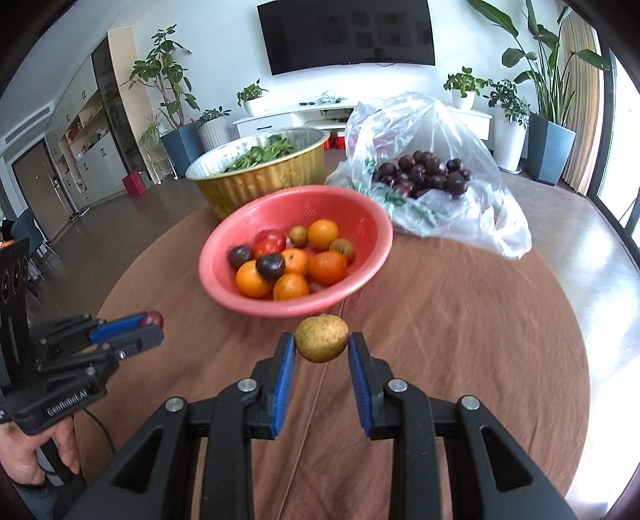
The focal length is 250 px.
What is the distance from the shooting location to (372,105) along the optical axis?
27.5 centimetres

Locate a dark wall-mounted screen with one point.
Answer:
[348,34]

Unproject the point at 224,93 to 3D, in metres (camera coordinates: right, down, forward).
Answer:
(-0.893, -1.705, 1.661)

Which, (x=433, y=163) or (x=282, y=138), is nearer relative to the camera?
(x=433, y=163)

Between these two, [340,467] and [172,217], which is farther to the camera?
[172,217]

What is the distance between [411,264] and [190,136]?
248.7 cm

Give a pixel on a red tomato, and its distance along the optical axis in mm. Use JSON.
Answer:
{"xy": [272, 236], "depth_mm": 287}

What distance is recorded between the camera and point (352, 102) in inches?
60.52

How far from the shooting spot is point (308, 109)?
1.538 meters

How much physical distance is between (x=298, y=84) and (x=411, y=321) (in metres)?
2.220

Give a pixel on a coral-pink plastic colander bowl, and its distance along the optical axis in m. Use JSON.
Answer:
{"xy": [224, 248], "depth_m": 0.263}

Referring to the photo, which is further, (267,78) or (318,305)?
(267,78)

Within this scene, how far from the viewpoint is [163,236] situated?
40.1cm

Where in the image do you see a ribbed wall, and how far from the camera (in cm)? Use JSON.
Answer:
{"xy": [260, 180], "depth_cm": 29.6}

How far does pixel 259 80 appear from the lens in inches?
58.31

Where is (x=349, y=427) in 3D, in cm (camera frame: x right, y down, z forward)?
(2.1, 11.3, 16.0)

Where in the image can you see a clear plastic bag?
(472,223)

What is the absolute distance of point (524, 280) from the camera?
0.723 feet

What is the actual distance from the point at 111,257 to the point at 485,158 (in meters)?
2.249

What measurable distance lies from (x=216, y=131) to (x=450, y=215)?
221.8 cm

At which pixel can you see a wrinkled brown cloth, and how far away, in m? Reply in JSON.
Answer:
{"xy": [459, 340], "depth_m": 0.193}

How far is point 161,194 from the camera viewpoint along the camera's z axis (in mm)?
2031

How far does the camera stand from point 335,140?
1.805m
